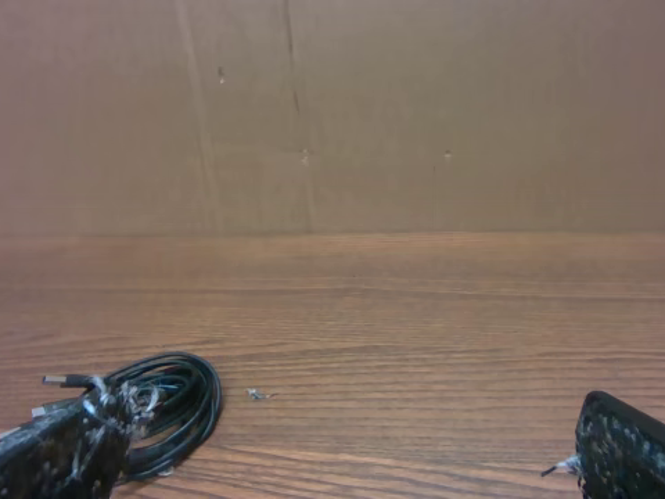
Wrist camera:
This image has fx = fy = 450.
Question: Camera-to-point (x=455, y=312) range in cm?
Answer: About 44.1 cm.

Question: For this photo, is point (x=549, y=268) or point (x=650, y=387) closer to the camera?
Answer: Point (x=650, y=387).

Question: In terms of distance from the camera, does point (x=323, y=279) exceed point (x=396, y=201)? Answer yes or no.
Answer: No.

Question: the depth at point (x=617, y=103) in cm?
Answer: About 50.9 cm.

